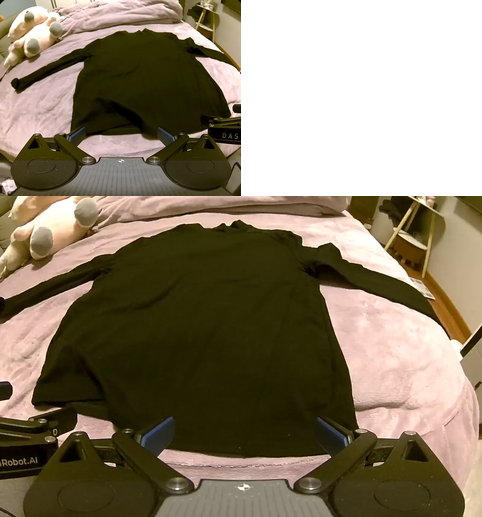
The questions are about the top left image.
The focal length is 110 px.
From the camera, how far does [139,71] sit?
0.326 metres

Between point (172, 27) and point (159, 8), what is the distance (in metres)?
0.170

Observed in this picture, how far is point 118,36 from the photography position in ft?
1.623

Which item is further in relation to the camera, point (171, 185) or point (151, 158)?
point (151, 158)

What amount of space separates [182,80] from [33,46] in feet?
2.457

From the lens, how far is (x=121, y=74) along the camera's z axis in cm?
32.3

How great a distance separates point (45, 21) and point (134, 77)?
0.795m

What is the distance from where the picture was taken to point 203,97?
253 mm

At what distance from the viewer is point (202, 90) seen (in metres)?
0.264

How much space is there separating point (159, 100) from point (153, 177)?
0.763ft

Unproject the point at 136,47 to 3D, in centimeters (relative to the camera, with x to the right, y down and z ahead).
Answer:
(6.0, -20.9, 41.3)

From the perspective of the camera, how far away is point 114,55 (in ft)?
1.263

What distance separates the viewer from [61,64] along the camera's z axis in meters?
0.397

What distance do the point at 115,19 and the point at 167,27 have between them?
344mm

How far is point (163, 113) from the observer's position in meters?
0.246

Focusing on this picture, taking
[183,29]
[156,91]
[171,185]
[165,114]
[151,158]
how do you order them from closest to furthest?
[171,185], [151,158], [165,114], [156,91], [183,29]

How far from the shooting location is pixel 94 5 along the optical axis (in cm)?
69.6

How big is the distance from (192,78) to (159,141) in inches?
8.58

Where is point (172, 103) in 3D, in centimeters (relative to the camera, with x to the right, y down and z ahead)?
(12.6, 0.8, 25.8)

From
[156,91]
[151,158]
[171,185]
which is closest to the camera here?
[171,185]

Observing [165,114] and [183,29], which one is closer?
[165,114]

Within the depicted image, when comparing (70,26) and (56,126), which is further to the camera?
(70,26)

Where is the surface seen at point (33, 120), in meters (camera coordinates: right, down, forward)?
(-0.273, 0.064, 0.270)
